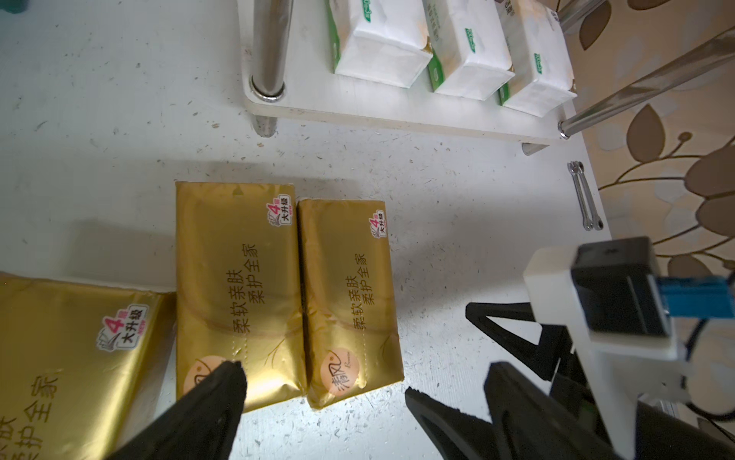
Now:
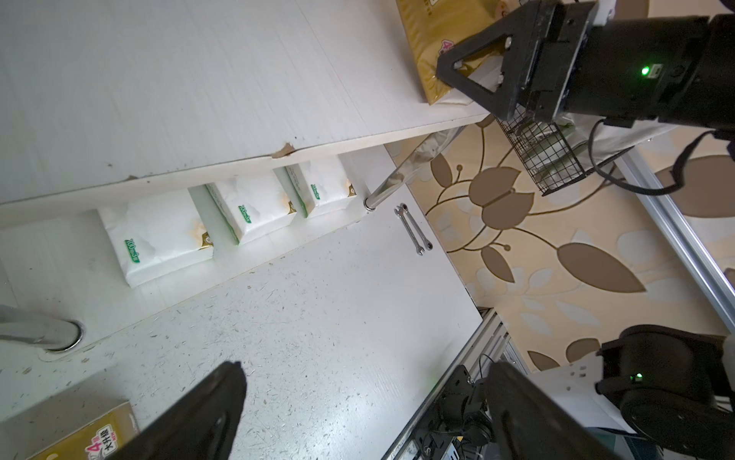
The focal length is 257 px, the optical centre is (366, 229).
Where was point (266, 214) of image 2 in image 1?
[490, 54]
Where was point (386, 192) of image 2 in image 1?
[610, 111]
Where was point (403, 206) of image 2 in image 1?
[579, 165]
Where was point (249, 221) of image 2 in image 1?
[474, 50]
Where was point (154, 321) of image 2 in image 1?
[322, 143]
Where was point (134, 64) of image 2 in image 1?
out of view
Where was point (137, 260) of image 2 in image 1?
[368, 18]
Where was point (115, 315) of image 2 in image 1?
[312, 93]
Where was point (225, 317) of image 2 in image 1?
[383, 178]
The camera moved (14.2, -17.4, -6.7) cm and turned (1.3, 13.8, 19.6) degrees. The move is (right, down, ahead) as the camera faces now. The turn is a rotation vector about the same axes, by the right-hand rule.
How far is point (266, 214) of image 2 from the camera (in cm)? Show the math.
In image 1: (490, 54)
Lens distortion: small, but non-square pixels can throw off triangulation
Depth: about 36.6 cm
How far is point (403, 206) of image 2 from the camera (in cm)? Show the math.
In image 1: (579, 165)
Lens distortion: small
With the camera's turn undone = (579, 165) rotated by (-1.3, -13.8, -19.6) degrees = (464, 131)
Parallax in y = 131 - 206 = -75 px
Pixels from centre = 131 - 229 = -98 px
Depth = (focal length * move down - pixels from centre * move ahead) / parallax = (257 * (-17.4) - (-98) * (-6.7)) / (-75) = (-4471.8 - 656.6) / (-75) = -5128.4 / (-75) = 68.4 cm
